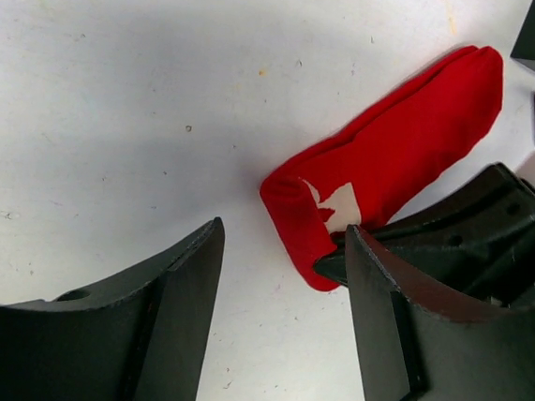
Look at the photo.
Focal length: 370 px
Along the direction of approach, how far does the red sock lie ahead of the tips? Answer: roughly 7.2 centimetres
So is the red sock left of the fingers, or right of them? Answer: right
